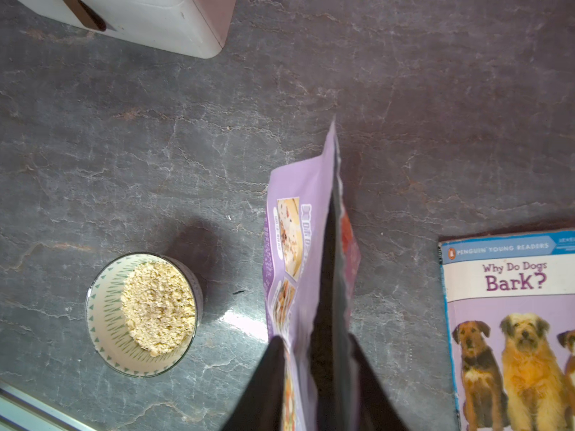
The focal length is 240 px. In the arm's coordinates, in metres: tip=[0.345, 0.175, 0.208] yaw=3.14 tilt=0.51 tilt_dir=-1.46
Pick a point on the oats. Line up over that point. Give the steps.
Oats: at (158, 306)
Where the gripper would land: (310, 349)
Gap right in the image ≈ -0.168 m
Gap up in the image ≈ -0.036 m, ignoring height (the point only appears above the landing spot because of the viewpoint)
Image right, in the arm's axes = (cos(yaw), sin(yaw)) = (cos(3.14), sin(3.14)) = (-1.000, 0.002)
Image up, in the arm's axes = (-sin(yaw), cos(yaw)) = (-0.002, -1.000)
Move = gap right · image right + gap up · image up = -0.168 · (-1.000, 0.002) + (-0.036) · (-0.002, -1.000) = (0.168, 0.036) m
Target = tip + move = (0.345, 0.175) + (0.168, 0.036) = (0.513, 0.211) m
Distance to move = √(0.168² + 0.036²) = 0.172 m
Lined up already (within 0.02 m)? 0.172 ≥ 0.02, so no
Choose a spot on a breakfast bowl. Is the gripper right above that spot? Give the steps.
Breakfast bowl: at (105, 318)
Where the gripper would land: (310, 349)
Gap right in the image ≈ -0.227 m
Gap up in the image ≈ -0.048 m, ignoring height (the point only appears above the landing spot because of the viewpoint)
Image right, in the arm's axes = (cos(yaw), sin(yaw)) = (cos(3.14), sin(3.14)) = (-1.000, 0.002)
Image up, in the arm's axes = (-sin(yaw), cos(yaw)) = (-0.002, -1.000)
Move = gap right · image right + gap up · image up = -0.227 · (-1.000, 0.002) + (-0.048) · (-0.002, -1.000) = (0.227, 0.048) m
Target = tip + move = (0.345, 0.175) + (0.227, 0.048) = (0.572, 0.223) m
Distance to move = √(0.227² + 0.048²) = 0.232 m
Lined up (within 0.02 m)? 0.232 ≥ 0.02, so no
